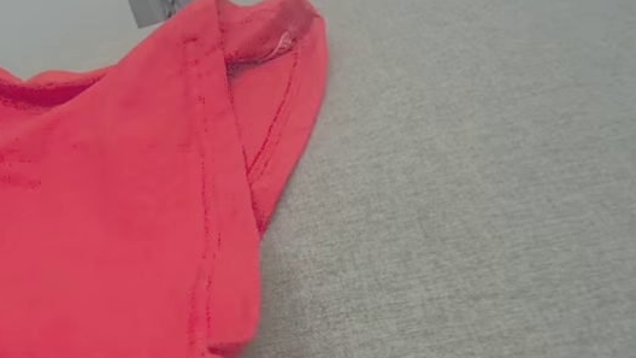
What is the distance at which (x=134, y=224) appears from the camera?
204 millimetres

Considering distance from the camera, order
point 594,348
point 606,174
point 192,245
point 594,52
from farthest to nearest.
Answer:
point 594,52 > point 606,174 > point 192,245 > point 594,348

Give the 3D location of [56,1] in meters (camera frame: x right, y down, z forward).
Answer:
(-0.283, -0.193, 0.657)

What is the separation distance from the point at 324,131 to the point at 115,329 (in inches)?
4.88

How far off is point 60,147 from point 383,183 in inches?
5.25

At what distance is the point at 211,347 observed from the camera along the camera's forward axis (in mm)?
149

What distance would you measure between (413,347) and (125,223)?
107mm

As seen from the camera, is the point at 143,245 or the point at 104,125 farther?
the point at 104,125

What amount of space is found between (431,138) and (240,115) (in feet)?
0.25

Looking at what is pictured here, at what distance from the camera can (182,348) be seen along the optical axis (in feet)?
0.51

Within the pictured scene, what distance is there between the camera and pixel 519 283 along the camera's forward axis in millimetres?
181

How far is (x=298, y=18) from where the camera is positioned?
295 mm

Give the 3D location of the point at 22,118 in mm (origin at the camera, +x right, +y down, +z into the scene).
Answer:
(-139, -31, 273)

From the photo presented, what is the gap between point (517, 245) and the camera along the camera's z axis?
0.19 metres

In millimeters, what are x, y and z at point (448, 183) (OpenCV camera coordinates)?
(43, 3, 220)

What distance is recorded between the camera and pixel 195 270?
18.1 centimetres

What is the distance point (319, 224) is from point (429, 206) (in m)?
0.04

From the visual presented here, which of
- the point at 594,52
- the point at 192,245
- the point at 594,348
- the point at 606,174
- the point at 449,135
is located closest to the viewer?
the point at 594,348

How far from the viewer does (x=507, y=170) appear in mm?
221

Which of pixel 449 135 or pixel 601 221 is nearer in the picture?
pixel 601 221

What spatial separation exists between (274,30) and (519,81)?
0.10m

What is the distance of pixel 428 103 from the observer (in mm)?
262
